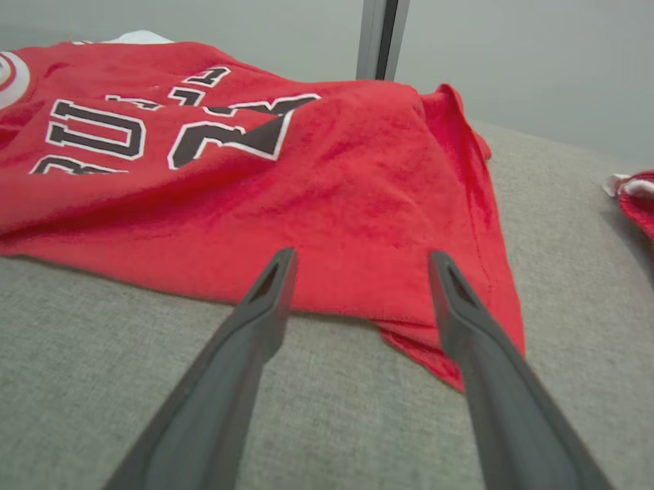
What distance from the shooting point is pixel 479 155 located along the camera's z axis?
199mm

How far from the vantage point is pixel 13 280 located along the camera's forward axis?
0.492 feet

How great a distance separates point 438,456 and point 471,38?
58.6 centimetres

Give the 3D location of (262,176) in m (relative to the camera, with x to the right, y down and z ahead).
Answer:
(-0.031, -0.034, 0.169)

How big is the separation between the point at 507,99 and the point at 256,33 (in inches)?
17.99

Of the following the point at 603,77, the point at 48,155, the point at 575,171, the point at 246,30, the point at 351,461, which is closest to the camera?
the point at 351,461

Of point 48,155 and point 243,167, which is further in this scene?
point 48,155

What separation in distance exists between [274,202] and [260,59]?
577 millimetres

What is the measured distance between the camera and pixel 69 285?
14.9 cm

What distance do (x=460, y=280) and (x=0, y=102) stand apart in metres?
0.308

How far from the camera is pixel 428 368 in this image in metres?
0.128

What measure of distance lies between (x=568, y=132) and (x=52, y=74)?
26.71 inches

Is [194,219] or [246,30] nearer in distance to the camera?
[194,219]

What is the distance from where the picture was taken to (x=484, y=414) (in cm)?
6.4

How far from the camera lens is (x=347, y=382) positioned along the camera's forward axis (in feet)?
0.412

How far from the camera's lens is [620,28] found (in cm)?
41.1

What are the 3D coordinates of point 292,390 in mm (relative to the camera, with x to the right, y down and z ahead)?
(-12, 53, 124)

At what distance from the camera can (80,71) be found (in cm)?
26.6

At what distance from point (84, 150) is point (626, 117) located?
69.8cm

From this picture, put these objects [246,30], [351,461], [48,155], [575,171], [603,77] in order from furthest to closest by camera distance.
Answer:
[246,30] → [603,77] → [575,171] → [48,155] → [351,461]

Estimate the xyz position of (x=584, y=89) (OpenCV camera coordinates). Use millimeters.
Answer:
(410, -249, 476)

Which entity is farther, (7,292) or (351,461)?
(7,292)

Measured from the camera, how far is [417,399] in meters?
0.122
